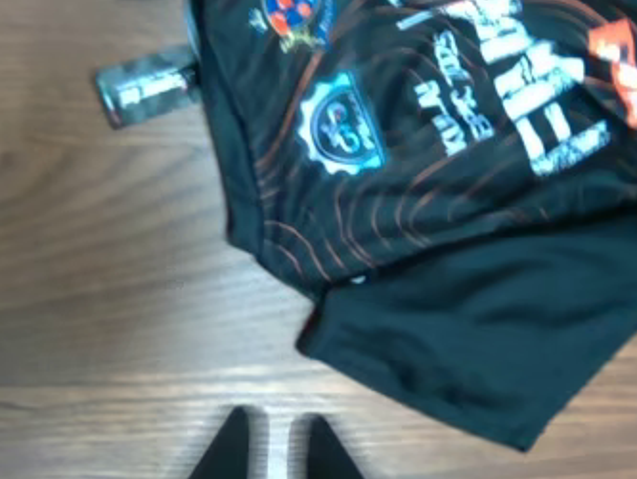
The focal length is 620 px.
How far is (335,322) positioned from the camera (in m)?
0.336

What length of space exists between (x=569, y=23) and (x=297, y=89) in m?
0.158

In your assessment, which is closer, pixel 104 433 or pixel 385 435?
pixel 104 433

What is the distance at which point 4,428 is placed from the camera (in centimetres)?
32.1

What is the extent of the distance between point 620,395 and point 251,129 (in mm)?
285

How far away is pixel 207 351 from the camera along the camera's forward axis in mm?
339

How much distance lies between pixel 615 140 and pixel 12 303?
345 mm

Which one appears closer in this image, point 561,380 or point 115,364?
point 115,364

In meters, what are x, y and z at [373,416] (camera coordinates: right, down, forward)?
(0.032, 0.103, 0.367)

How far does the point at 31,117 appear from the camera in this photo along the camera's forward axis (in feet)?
0.983

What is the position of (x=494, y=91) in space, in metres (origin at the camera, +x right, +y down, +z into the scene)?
(0.096, -0.082, 0.344)

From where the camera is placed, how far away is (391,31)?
0.327 metres

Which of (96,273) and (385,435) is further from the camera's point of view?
(385,435)

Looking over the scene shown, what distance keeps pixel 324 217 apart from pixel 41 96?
6.16 inches

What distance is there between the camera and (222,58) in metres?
0.311

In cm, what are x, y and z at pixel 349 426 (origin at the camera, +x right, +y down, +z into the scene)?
(1.7, 10.8, 36.5)

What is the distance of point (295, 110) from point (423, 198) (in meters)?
0.085

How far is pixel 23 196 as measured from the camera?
0.305 m

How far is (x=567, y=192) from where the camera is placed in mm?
358

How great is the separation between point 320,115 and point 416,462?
212 millimetres

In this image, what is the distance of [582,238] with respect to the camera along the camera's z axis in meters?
0.358
